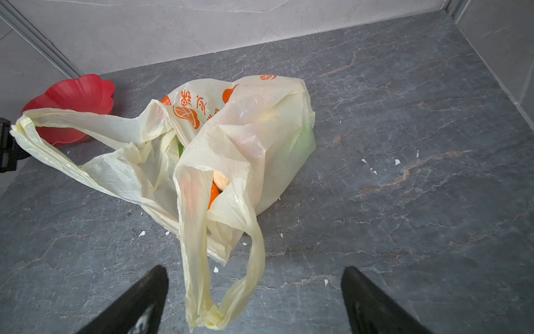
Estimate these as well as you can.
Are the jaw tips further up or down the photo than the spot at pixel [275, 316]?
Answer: Up.
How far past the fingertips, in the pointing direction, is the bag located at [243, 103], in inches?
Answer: 7.1 inches.
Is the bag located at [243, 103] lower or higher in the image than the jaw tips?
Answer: Higher.
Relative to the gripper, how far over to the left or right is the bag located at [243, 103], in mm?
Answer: Left by 12 millimeters.
